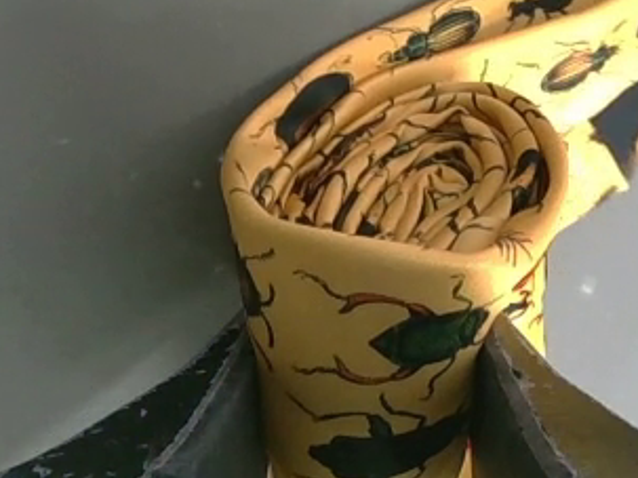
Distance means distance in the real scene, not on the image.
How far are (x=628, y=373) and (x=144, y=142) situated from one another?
0.22 metres

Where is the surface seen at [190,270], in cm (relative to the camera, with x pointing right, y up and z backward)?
(-2.3, -0.6, -15.2)

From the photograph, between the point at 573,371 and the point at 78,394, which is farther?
the point at 573,371

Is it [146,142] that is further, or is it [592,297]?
[592,297]

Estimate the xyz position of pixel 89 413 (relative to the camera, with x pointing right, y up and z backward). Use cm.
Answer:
(-4.0, -3.0, -14.9)

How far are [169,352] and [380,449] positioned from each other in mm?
53

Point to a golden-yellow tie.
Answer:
(413, 232)

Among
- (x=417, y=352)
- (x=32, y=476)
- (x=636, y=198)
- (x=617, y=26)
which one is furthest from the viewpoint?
(x=636, y=198)

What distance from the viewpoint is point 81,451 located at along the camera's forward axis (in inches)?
3.39

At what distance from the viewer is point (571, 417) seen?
0.09 m

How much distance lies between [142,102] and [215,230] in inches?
1.14

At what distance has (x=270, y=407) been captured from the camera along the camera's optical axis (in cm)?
12.1

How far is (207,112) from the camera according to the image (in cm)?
14.2

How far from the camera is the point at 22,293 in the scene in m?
0.13

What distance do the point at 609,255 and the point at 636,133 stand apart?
0.191 feet

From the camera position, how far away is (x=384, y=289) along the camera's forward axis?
103 mm

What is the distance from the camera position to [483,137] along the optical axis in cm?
13.4

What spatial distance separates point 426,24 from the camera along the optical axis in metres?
0.16
